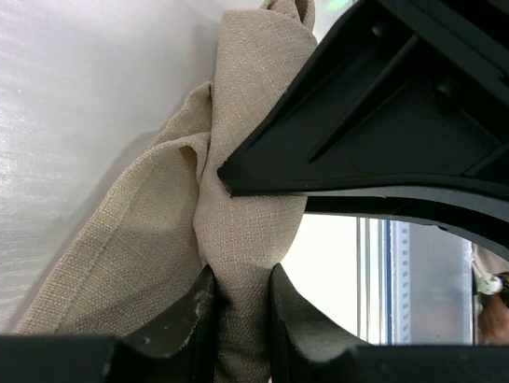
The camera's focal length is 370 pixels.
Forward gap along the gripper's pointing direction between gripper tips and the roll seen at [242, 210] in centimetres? About 1.1 centimetres.
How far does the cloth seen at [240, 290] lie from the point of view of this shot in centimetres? About 13.1 centimetres.
